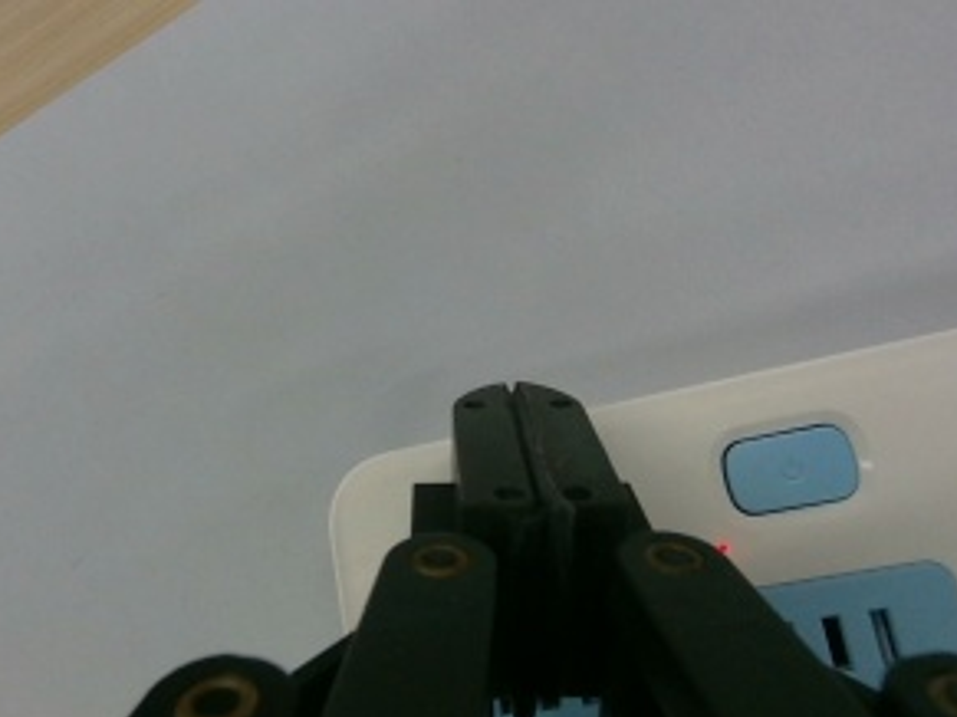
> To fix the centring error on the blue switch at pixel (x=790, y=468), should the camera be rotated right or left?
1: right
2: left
1
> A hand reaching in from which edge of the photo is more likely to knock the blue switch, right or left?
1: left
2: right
2
